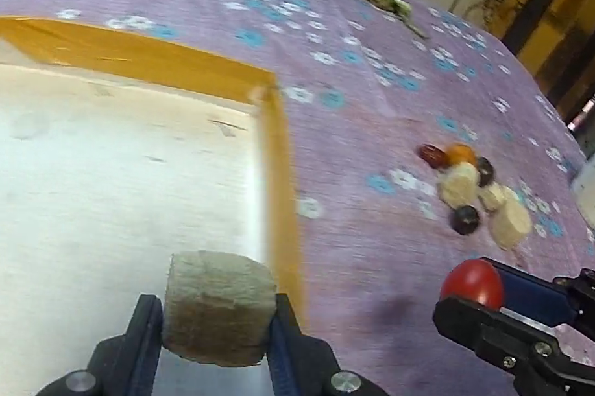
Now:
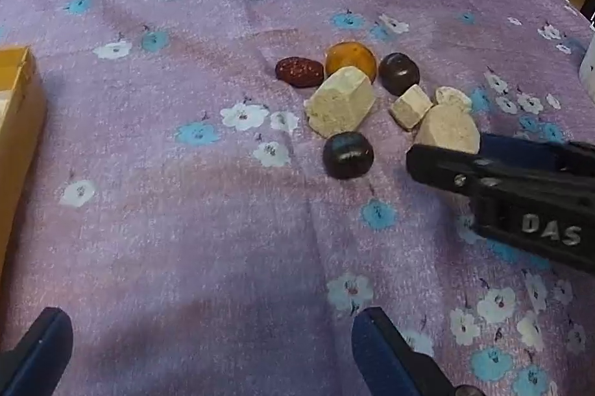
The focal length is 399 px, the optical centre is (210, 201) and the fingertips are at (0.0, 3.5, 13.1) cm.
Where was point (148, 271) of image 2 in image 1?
[371, 274]
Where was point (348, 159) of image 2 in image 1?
[469, 223]
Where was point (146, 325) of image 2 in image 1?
[377, 309]
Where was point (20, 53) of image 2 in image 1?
[267, 75]
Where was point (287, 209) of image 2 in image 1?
[436, 247]
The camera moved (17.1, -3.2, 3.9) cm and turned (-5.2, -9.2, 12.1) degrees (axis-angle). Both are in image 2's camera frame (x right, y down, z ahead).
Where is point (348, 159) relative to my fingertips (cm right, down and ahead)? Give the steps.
In image 1: (469, 223)
Lens distortion: too large to triangulate
Depth by eye ≈ 18.6 cm
Right of the camera ≈ 6.8 cm
Down from the camera ≈ -2.1 cm
Offset = (right, down, depth) - fingertips = (6.8, -2.1, 18.6) - (0.0, 3.5, 13.1) = (6.8, -5.6, 5.5) cm
Would closing now pinch that exact spot? no
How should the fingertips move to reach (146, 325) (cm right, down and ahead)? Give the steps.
In image 1: (377, 309)
Lens distortion: too large to triangulate
Depth by eye ≈ 16.3 cm
Right of the camera ≈ -2.7 cm
Down from the camera ≈ 5.3 cm
Offset = (right, down, depth) - fingertips = (-2.7, 5.3, 16.3) - (0.0, 3.5, 13.1) = (-2.7, 1.8, 3.2) cm
Would closing now pinch that exact spot? no
